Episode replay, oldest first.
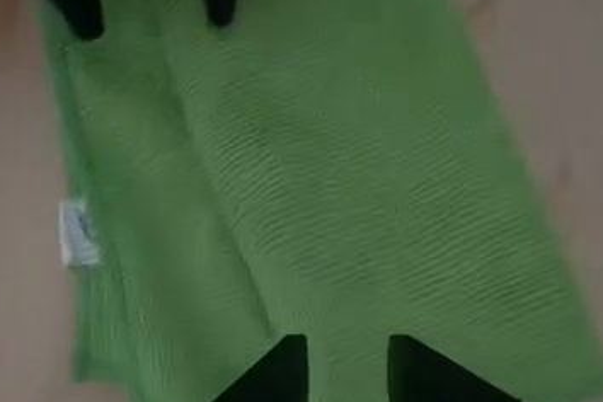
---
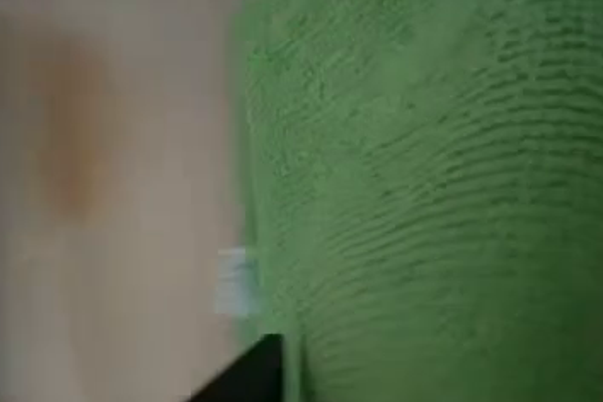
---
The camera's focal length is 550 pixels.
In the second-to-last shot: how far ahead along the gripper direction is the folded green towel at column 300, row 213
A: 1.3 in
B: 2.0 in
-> B
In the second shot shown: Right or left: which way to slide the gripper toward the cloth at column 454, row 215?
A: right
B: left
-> A
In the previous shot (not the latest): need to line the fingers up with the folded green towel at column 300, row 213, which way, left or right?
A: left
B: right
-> A
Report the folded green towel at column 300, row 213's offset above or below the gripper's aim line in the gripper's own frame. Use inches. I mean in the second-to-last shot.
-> up: 0.7 in
